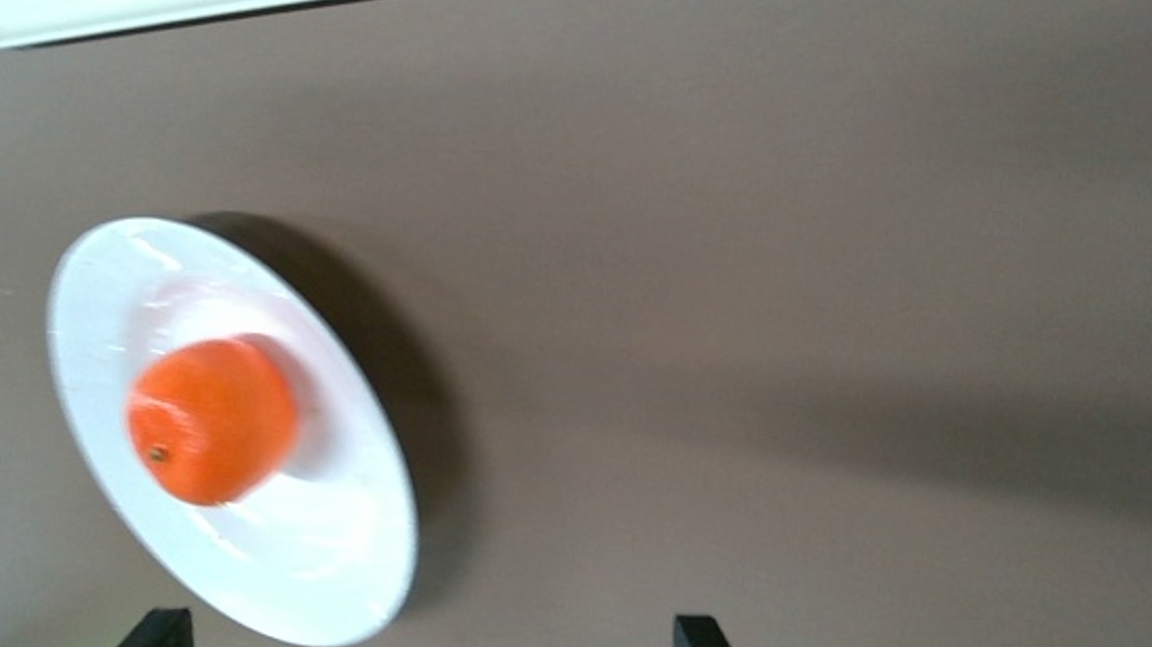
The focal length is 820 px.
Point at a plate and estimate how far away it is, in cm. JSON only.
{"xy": [310, 555], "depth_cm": 40.7}
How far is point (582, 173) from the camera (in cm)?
26.9
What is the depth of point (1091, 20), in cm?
18.8
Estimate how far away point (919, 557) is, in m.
0.263
